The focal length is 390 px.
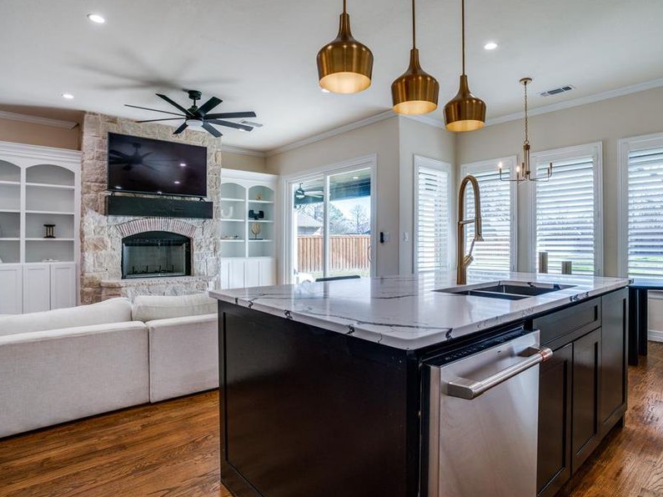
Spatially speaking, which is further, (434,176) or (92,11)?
(434,176)

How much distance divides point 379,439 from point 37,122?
21.8ft

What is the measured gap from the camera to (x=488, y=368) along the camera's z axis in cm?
113

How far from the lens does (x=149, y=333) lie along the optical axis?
271 cm

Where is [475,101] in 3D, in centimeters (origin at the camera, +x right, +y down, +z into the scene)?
(79, -81, 211)

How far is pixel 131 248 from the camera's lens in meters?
5.72

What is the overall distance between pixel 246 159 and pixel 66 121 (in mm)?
2833

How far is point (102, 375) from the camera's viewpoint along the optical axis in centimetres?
257

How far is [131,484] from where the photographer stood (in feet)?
6.16

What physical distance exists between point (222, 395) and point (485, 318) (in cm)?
130

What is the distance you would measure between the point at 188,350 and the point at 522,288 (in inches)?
90.1

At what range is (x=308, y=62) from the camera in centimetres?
378

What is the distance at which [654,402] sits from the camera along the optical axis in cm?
268

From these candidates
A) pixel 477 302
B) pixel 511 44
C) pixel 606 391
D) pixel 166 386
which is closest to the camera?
pixel 477 302

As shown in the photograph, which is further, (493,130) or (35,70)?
(493,130)

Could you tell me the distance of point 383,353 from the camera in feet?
3.46

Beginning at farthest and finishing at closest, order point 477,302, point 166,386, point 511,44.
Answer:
point 511,44, point 166,386, point 477,302

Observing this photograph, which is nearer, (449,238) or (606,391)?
(606,391)

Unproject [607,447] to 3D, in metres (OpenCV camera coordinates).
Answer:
(1.53, 1.10, 2.11)

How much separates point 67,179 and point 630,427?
705 centimetres

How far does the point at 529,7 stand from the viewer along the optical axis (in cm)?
283

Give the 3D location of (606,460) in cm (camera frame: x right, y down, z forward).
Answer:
(144, 111, 199)

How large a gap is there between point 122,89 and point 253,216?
3.16m
